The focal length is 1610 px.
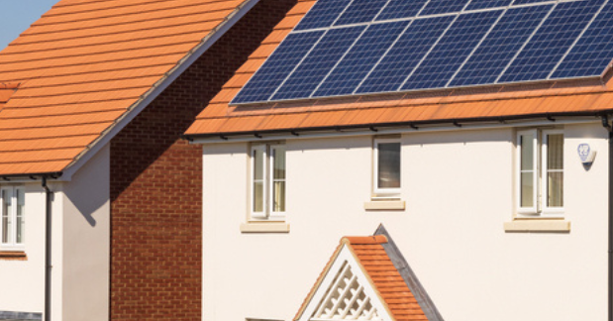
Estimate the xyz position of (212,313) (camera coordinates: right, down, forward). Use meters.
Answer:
(-1.77, 2.89, 30.56)

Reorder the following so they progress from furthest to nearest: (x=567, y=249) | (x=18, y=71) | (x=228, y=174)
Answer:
(x=18, y=71) > (x=228, y=174) > (x=567, y=249)

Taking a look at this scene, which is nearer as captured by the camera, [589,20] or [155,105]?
[589,20]

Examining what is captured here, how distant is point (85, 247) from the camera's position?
32.2 metres

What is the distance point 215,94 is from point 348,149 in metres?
6.91

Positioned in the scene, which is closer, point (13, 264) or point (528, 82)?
point (528, 82)

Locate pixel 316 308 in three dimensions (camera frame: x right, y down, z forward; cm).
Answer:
(17, 248, 2704)

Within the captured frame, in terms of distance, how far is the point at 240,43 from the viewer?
34.5 metres

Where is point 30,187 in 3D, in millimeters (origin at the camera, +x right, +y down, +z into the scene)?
(-5555, 548, 32808)

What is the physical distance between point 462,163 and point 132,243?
9390 mm

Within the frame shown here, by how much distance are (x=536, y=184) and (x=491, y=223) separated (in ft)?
3.60

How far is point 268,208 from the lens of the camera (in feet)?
97.4

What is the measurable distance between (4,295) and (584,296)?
14151 millimetres

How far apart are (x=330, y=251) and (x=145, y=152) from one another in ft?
20.9

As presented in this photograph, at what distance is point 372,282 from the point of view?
2605 centimetres

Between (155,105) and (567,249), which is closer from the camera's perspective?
(567,249)

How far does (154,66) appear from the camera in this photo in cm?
3379

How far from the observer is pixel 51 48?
3827cm

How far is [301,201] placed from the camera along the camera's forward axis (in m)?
28.9

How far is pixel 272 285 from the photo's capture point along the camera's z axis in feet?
96.2

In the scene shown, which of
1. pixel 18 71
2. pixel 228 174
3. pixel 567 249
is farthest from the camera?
pixel 18 71

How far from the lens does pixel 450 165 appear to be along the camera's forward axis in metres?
26.1

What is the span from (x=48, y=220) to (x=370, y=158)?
7863mm
